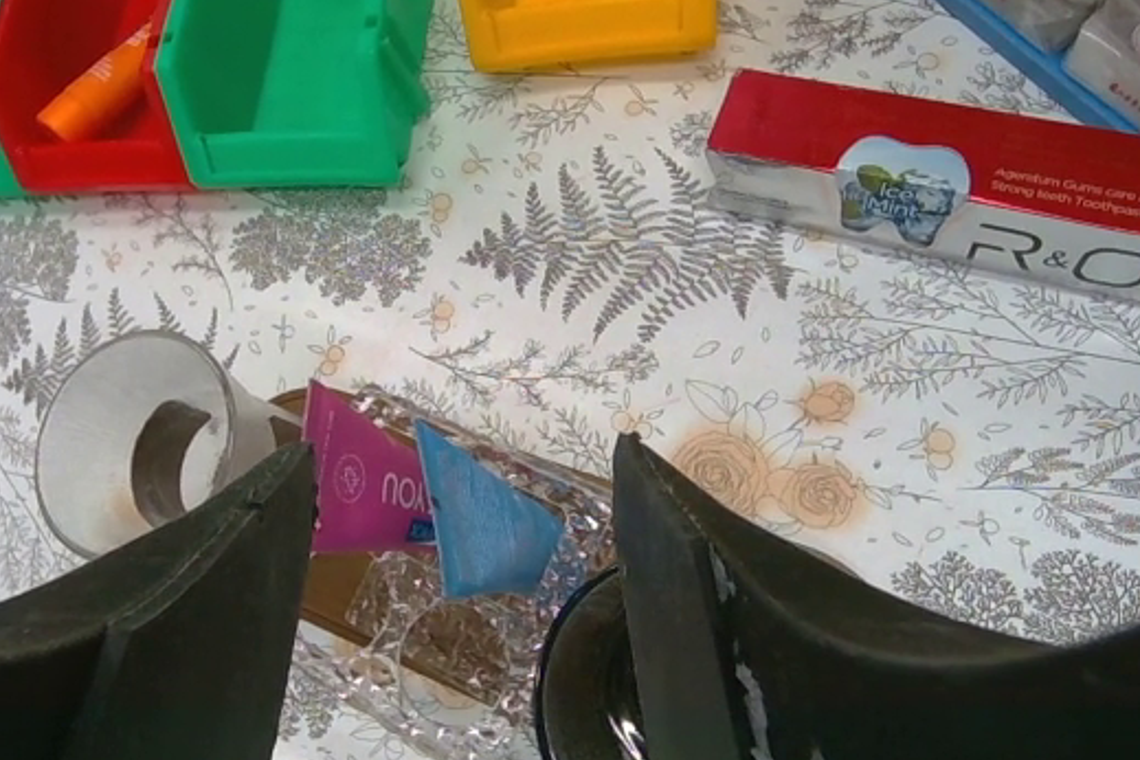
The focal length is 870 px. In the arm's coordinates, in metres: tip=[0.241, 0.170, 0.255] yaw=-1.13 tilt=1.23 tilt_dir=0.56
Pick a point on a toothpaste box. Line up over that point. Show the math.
Toothpaste box: at (1029, 198)
Going straight down, the gripper lands at: (599, 548)
Error right in the picture ≈ 0.157 m
Error up in the picture ≈ 0.128 m
Picture right, in the arm's axes = (cos(yaw), sin(yaw)) = (cos(-1.13), sin(-1.13)) = (0.427, -0.904)
Picture up, in the arm's axes = (-sin(yaw), cos(yaw)) = (0.904, 0.427)
Move = error right × picture right + error up × picture up = 0.157 × (0.427, -0.904) + 0.128 × (0.904, 0.427) = (0.183, -0.087) m
Target = tip + move = (0.241, 0.170) + (0.183, -0.087) = (0.424, 0.083) m
Length of the move = √(0.183² + (-0.087)²) = 0.203 m
Lined up to begin with (within 0.02 m)? 0.203 ≥ 0.02, so no
